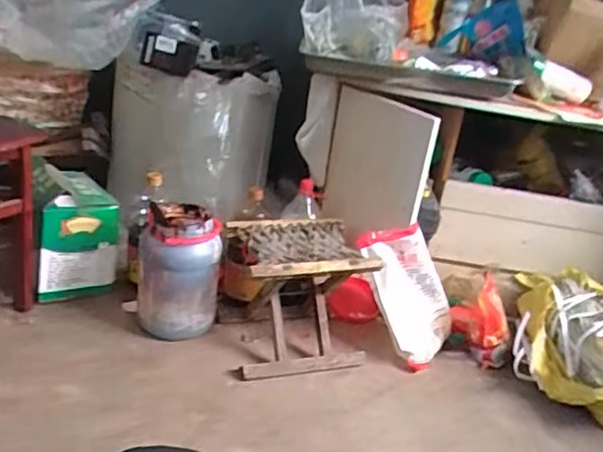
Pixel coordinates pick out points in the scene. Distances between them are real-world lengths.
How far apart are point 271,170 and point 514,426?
3.007 ft

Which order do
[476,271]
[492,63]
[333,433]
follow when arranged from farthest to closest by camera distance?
[476,271], [492,63], [333,433]

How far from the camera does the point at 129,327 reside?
51.11 inches

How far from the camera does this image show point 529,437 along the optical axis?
115.7 cm

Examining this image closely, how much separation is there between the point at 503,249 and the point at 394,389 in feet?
1.582

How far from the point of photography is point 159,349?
1231 mm

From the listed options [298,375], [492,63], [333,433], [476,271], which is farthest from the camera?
[476,271]

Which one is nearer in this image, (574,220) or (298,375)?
(298,375)

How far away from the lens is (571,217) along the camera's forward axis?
1434mm

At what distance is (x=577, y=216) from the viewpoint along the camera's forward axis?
1.432 meters

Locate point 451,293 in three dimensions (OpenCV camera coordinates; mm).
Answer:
(383, 172, 1515)

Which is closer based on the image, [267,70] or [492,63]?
[492,63]

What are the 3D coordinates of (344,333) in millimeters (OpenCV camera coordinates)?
(98, 246, 1365)

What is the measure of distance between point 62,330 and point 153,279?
227 mm

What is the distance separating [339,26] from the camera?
138.0 cm

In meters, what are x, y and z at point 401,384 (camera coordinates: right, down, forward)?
(0.209, 0.333, 1.247)

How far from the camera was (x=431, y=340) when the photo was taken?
134.3 cm

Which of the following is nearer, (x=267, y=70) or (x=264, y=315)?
(x=264, y=315)

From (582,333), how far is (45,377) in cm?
108.1

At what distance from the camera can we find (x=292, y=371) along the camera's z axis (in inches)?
48.03

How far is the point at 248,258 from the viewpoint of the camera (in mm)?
1288

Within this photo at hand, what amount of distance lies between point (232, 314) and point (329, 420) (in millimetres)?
382

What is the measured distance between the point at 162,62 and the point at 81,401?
872 millimetres
